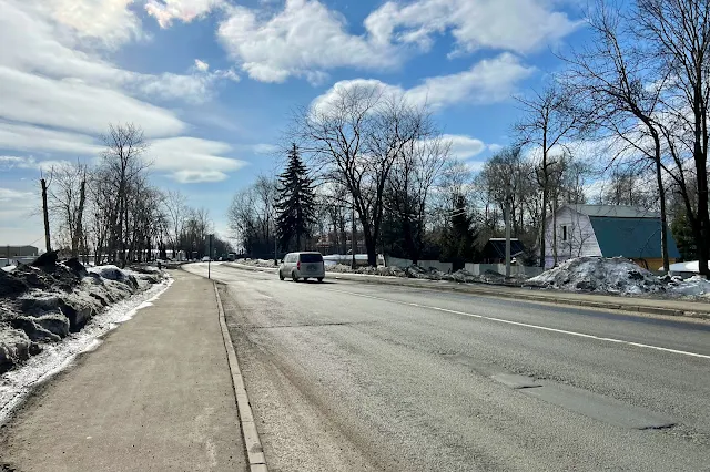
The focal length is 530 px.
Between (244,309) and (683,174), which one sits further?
(683,174)

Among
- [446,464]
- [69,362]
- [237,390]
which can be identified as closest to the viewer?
[446,464]

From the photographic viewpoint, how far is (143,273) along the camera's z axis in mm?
37969

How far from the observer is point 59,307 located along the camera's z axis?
425 inches

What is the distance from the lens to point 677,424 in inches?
205

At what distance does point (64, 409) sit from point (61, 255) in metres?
39.6

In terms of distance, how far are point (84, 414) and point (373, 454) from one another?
3148 millimetres

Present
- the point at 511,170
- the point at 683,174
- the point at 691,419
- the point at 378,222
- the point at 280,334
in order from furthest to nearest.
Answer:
the point at 511,170 → the point at 378,222 → the point at 683,174 → the point at 280,334 → the point at 691,419

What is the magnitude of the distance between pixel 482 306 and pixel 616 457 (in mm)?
12949

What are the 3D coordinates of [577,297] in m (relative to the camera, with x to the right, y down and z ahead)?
(8.04, 2.23, 19.30)

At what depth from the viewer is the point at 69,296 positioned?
40.6 ft

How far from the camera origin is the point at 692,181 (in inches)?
973

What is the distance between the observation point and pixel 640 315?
1498 centimetres

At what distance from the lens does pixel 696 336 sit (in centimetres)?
1077

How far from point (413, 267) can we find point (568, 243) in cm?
2040

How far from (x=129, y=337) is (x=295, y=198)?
215ft

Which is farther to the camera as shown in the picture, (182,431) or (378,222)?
(378,222)

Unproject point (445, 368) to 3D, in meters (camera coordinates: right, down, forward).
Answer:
(1.33, 1.95, 7.86)

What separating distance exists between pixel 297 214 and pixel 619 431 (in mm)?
72669

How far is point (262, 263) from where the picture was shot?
7906 cm

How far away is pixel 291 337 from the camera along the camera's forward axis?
1121 centimetres

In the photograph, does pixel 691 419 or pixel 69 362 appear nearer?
pixel 691 419

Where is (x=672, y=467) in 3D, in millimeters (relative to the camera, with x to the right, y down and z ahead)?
(2516, 1831, 4227)
